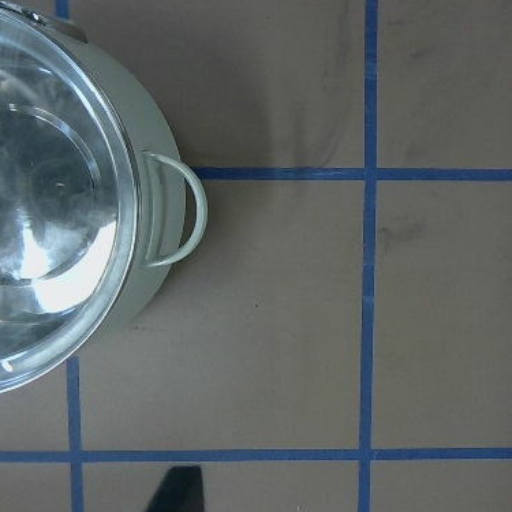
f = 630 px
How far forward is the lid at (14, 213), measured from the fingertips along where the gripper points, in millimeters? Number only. 242
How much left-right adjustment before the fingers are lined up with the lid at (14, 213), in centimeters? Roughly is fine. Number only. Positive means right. -22
